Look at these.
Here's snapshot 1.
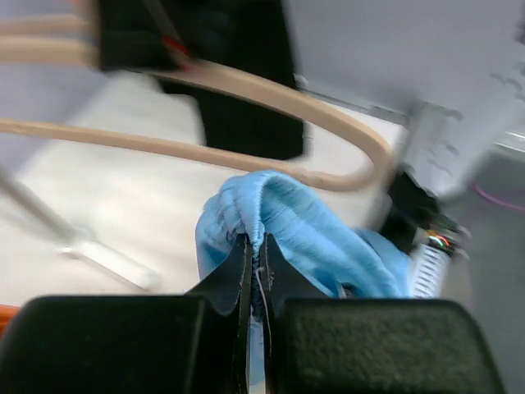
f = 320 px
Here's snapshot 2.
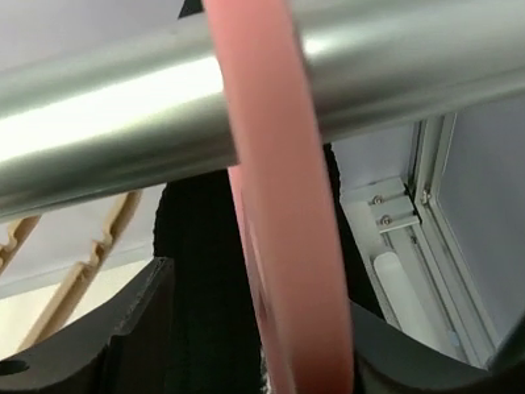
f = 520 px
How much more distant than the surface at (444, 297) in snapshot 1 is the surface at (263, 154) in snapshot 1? around 6.1 inches
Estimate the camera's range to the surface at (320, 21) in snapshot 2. around 2.9 inches
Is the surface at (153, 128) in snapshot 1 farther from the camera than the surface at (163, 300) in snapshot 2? yes
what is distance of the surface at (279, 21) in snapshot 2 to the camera around 2.5 inches
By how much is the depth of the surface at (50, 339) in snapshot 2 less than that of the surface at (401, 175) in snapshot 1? 15.4 inches
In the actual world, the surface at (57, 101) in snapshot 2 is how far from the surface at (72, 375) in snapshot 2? around 1.6 inches
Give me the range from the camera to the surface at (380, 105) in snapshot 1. around 29.9 inches
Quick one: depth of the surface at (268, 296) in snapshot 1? around 3.1 inches
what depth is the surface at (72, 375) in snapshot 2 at around 2.6 inches
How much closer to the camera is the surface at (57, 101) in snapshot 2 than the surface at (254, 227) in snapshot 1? 2.1 inches
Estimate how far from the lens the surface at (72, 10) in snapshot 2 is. around 14.1 inches
